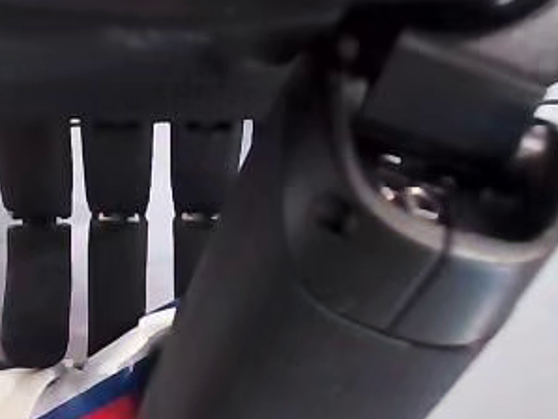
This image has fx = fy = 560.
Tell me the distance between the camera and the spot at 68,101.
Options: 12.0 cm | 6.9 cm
6.9 cm
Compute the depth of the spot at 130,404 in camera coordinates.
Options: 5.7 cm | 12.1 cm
12.1 cm
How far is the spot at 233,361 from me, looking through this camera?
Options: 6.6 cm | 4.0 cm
6.6 cm
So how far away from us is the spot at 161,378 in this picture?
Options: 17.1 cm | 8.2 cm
8.2 cm
